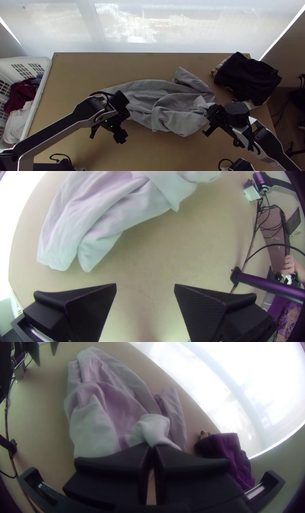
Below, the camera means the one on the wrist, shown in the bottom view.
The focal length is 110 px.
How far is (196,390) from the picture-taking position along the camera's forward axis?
677 mm

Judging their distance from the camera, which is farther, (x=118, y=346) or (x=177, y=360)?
(x=177, y=360)

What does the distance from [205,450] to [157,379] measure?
1.159 ft

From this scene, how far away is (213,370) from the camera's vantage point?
1.787 ft

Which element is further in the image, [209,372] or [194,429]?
[209,372]

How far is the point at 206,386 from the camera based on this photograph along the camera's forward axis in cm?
62.4

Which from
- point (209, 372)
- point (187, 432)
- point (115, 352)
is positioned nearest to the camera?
point (187, 432)

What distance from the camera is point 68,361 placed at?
320mm

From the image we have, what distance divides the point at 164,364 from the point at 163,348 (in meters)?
0.13

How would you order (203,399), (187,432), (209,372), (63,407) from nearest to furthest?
(63,407) < (187,432) < (209,372) < (203,399)

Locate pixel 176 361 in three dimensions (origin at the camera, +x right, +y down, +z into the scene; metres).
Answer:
(0.160, -0.363, 0.668)

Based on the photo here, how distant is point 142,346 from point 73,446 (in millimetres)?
852

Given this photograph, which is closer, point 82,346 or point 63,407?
point 63,407

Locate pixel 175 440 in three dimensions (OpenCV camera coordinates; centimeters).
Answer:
(7.2, 8.2, 33.5)

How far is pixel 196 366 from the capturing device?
601 mm

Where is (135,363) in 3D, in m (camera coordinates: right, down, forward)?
(-0.082, -0.246, 0.480)

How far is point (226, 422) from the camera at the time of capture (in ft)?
2.05

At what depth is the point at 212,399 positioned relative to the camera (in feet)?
2.07

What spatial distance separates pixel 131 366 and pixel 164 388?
0.18m

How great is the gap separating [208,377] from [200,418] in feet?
0.99

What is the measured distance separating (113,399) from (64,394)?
0.581 ft

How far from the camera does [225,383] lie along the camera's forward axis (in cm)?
53.1

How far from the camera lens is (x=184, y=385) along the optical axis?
2.361 feet
